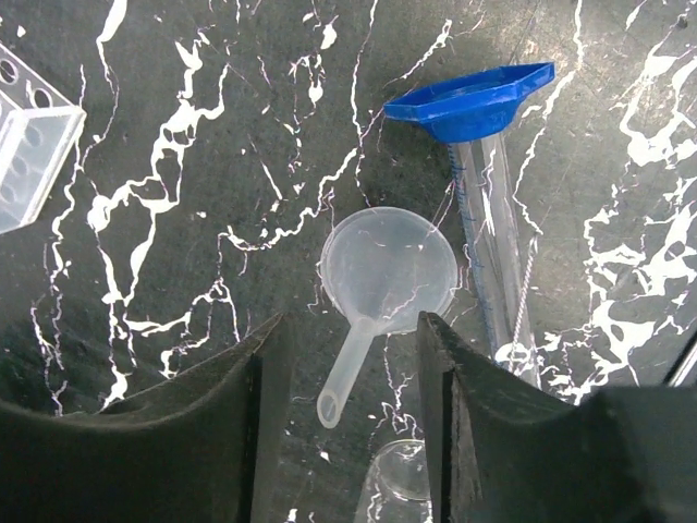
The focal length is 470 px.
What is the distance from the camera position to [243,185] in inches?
8.77

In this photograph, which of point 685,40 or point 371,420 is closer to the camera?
point 685,40

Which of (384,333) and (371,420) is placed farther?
(371,420)

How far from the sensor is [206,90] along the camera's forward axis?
210 mm

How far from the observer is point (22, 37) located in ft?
0.730

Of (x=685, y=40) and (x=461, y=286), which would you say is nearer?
(x=685, y=40)

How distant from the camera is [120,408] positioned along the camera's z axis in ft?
0.254

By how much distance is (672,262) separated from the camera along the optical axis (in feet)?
0.617

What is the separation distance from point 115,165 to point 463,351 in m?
0.201

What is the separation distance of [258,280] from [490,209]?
0.386 feet

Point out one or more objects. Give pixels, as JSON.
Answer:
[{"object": "clear plastic funnel", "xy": [387, 271]}, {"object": "blue-based clear measuring cylinder", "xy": [485, 219]}]

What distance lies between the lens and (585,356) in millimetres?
213

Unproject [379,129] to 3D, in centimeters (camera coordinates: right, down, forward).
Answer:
(1.3, -5.5, 19.8)

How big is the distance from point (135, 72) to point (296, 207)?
9.2 cm

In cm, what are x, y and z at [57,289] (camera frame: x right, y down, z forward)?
(-16.3, 1.6, 27.4)

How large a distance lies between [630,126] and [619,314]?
0.081 m

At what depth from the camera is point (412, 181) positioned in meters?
0.203

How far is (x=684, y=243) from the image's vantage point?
184 millimetres
